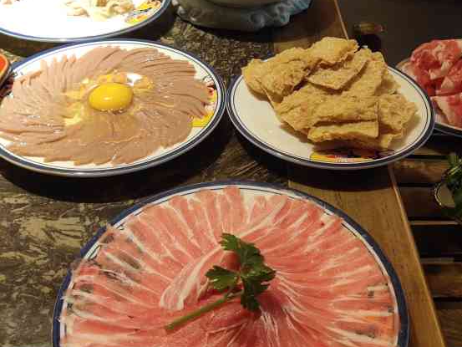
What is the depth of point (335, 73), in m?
0.71
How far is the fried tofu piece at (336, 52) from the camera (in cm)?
72.9
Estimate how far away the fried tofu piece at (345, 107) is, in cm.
67.9
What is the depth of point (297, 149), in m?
0.71
